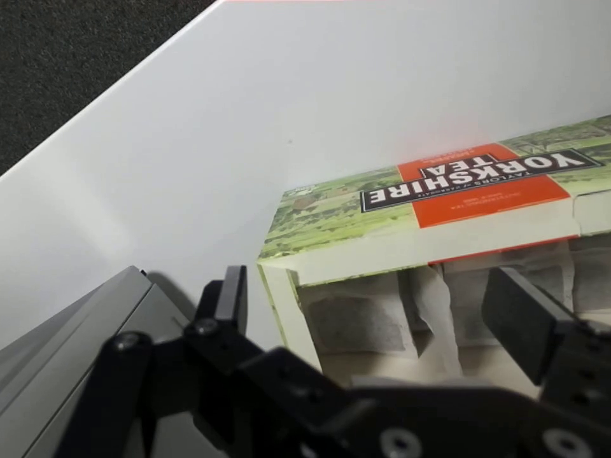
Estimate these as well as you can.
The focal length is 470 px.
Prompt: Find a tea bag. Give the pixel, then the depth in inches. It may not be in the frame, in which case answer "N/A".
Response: 357,322, 13 in

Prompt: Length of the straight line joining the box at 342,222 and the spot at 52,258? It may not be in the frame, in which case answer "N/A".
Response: 11 in.

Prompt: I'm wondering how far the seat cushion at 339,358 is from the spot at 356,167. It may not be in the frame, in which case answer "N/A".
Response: N/A

